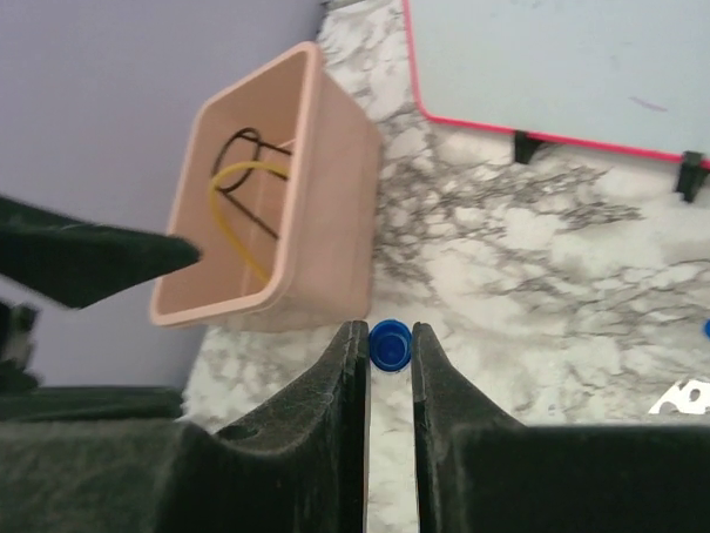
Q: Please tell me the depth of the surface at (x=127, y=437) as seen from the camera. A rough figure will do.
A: ~4 cm
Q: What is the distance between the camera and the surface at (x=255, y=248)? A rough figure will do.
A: ~67 cm
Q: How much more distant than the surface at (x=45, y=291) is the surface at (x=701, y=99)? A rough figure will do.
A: ~9 cm
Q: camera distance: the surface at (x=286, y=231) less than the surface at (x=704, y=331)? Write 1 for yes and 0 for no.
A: 0
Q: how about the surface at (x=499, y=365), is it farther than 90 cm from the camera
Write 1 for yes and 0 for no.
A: 0
